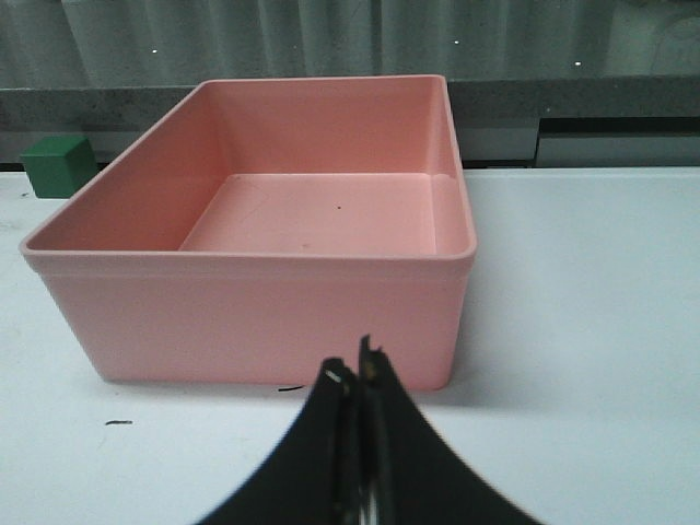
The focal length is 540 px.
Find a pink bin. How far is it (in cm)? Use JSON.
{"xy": [288, 219], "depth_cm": 50.3}
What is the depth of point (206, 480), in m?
0.282
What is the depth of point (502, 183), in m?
0.548
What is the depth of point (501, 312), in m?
0.382
